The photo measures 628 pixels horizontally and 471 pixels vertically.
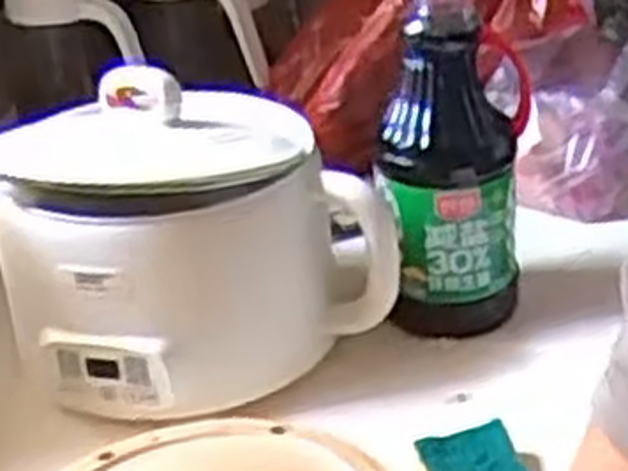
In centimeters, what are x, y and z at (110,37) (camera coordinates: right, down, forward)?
(-16.3, -15.9, 106.9)

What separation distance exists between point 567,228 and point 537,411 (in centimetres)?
26.3

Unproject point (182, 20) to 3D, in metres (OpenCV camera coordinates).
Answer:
(-0.113, -0.187, 1.145)

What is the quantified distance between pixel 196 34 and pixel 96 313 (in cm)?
44.6

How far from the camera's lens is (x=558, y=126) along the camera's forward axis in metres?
1.020

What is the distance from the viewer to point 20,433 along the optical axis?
0.913m

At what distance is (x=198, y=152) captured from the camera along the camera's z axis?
76.4 cm

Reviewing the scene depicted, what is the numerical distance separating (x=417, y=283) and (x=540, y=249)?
189mm

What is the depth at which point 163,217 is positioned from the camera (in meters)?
0.754

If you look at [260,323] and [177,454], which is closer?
[177,454]

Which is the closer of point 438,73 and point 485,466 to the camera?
point 485,466

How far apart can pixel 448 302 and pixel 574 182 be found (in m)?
0.198

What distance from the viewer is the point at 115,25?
1.066 metres

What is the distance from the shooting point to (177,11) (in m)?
1.123

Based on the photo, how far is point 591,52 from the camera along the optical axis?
3.523 feet

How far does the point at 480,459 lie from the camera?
72.7 cm

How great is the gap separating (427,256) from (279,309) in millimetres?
109

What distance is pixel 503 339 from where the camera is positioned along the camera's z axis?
0.874 metres

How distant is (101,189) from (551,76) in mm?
482

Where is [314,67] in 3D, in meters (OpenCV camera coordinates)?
(0.002, -0.138, 1.067)

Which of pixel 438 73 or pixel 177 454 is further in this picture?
pixel 438 73
